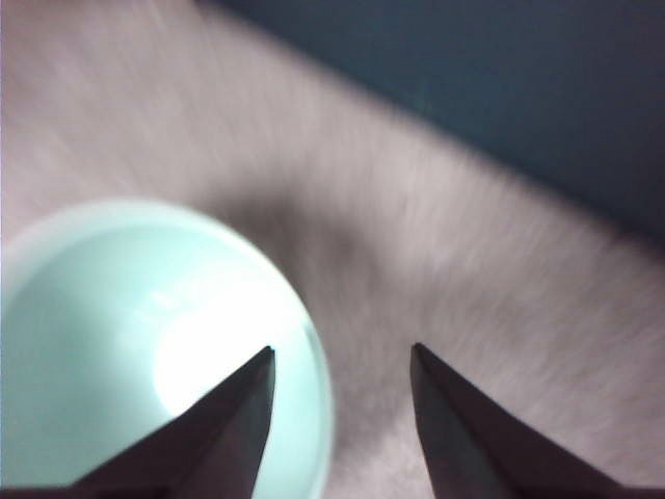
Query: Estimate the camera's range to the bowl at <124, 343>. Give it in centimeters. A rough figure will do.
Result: 19 centimeters
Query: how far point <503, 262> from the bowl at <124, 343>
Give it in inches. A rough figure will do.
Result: 6 inches
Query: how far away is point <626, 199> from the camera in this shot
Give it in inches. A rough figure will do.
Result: 7 inches
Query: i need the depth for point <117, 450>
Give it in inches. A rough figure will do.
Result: 7 inches
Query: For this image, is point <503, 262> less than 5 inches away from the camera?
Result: no
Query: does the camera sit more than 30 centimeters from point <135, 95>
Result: no
